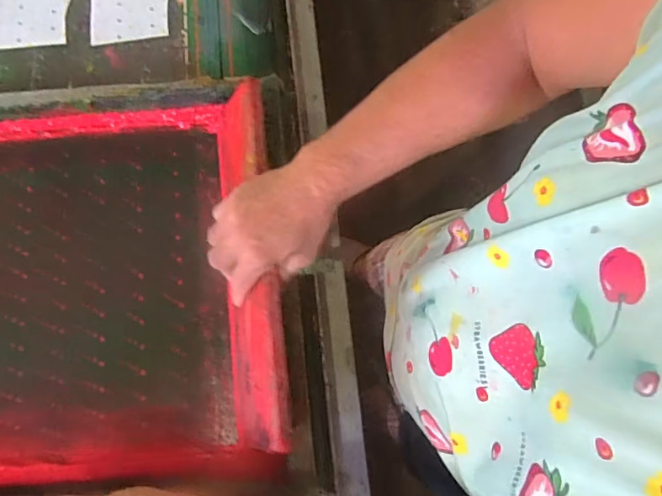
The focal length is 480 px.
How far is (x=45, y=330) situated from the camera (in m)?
0.566

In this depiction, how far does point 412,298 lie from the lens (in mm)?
466

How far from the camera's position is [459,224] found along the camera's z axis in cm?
44.1

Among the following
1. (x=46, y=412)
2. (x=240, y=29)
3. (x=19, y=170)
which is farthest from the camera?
(x=240, y=29)

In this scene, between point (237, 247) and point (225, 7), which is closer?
point (237, 247)

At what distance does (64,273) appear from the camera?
0.584 m

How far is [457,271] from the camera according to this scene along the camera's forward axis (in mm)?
395

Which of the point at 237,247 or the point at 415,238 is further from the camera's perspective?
the point at 415,238

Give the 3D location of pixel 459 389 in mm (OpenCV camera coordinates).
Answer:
(102, 113, 390)

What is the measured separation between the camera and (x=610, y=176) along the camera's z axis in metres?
0.259

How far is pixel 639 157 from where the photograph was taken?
244 millimetres

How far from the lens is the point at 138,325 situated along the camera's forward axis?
1.871 feet

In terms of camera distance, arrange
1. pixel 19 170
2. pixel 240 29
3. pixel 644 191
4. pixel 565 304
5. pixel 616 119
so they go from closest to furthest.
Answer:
1. pixel 644 191
2. pixel 616 119
3. pixel 565 304
4. pixel 19 170
5. pixel 240 29

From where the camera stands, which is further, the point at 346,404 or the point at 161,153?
the point at 161,153

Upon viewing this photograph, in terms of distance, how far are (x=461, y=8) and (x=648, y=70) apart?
1.811m

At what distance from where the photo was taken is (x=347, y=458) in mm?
547

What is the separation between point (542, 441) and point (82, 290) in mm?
520

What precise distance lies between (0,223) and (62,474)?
1.044 feet

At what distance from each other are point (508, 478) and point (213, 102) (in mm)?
538

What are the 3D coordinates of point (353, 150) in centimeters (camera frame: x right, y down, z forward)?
(2.0, -8.8, 43.8)

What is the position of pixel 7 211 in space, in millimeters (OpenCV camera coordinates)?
(-415, -47, 607)

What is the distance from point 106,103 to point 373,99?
0.377 metres

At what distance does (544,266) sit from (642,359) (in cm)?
8.0
